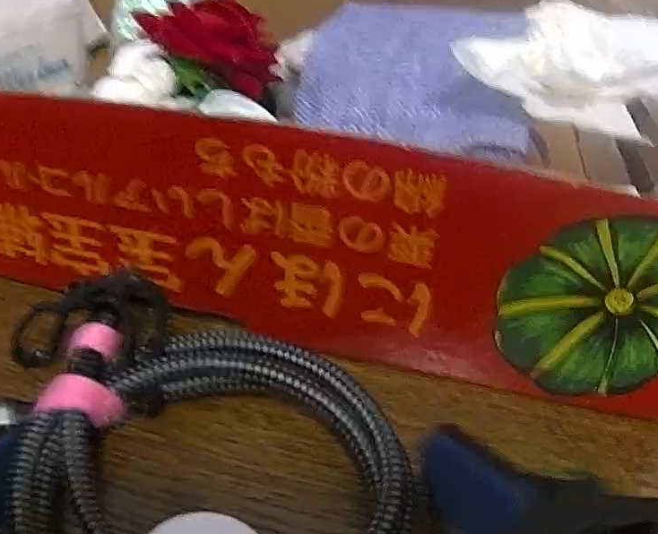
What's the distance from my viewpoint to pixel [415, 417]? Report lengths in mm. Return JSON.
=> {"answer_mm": 175}
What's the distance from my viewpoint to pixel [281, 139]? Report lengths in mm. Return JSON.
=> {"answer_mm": 148}
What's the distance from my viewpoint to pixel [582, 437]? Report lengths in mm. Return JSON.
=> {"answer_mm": 174}
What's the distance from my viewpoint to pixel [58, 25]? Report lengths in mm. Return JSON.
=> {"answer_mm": 225}
